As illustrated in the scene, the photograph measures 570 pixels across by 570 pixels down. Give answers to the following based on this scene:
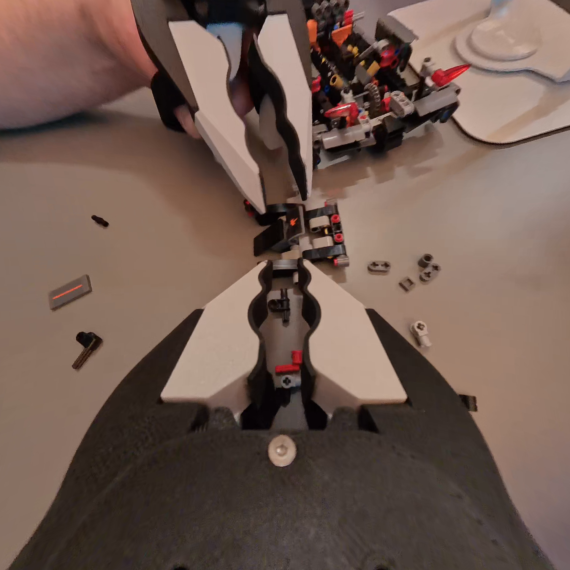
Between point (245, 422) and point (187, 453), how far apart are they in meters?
0.111

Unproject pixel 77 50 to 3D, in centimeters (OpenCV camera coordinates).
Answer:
(-16.7, -18.8, 19.2)

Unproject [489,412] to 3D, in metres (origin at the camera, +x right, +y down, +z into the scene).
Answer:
(0.117, 0.073, 0.137)

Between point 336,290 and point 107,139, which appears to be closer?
point 336,290

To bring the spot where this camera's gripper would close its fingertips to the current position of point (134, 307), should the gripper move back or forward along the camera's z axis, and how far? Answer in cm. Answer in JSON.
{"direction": "forward", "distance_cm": 3.1}

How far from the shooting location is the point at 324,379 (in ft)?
0.224

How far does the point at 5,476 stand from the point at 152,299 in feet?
0.444

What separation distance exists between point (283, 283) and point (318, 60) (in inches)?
8.08

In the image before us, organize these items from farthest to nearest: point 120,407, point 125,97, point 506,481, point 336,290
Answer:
point 125,97 > point 506,481 > point 336,290 > point 120,407

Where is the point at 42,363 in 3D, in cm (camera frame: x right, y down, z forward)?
(-17.7, 5.7, 17.4)

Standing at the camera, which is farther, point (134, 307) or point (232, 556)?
point (134, 307)

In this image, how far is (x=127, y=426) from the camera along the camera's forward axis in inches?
2.24

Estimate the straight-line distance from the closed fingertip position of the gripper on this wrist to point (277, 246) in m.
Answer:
0.029

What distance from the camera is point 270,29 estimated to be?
0.463ft

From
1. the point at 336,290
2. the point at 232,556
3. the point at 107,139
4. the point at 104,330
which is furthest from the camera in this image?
the point at 107,139

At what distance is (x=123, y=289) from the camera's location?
7.47 inches

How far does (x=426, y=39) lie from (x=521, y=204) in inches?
8.58

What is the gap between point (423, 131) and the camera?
21.7cm

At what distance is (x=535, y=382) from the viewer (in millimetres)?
140

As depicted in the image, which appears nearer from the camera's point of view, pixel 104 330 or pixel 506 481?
pixel 506 481

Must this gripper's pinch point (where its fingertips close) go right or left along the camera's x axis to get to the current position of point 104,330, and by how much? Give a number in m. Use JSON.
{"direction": "left", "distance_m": 0.136}

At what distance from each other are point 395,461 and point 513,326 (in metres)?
0.161

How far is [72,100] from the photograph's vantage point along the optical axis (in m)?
0.232

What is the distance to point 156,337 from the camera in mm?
173

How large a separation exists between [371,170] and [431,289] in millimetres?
113

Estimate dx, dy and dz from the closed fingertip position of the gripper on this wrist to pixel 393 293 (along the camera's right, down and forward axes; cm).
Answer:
(7.5, 2.1, 1.5)

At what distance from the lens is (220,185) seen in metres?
0.218
